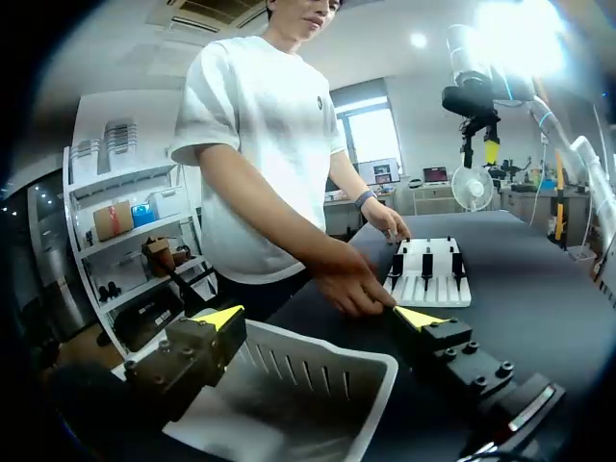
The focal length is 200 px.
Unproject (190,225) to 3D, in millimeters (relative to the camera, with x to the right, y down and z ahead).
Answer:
(-1344, -105, 1845)

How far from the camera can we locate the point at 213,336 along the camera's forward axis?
0.068 m

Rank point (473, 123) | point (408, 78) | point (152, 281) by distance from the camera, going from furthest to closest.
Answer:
point (408, 78) > point (152, 281) > point (473, 123)

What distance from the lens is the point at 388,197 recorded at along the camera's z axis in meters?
2.159

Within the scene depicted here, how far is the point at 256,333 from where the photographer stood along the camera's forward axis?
186 millimetres

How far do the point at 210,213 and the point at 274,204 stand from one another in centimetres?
20.0

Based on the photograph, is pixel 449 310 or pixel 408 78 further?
pixel 408 78

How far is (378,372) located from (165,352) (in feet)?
0.461

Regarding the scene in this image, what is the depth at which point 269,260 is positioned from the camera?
0.459m

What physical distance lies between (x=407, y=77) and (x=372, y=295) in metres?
3.353

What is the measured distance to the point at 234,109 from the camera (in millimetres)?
300

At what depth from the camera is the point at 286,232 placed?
11.63 inches

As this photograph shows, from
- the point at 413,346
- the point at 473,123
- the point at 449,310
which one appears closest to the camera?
the point at 413,346

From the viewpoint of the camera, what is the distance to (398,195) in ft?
8.939

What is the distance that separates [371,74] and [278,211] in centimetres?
311.6

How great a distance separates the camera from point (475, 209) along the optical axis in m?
1.073

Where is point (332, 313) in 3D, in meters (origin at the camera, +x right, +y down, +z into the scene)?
(0.025, 0.127, 0.314)

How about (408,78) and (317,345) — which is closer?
(317,345)

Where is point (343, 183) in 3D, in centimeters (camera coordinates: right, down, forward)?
(8.1, -16.2, 61.2)

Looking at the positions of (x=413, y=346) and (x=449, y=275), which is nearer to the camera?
(x=413, y=346)

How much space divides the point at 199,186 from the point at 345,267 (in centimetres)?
230.6

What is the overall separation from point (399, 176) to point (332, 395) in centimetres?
289.1

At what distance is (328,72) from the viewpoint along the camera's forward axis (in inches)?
83.46
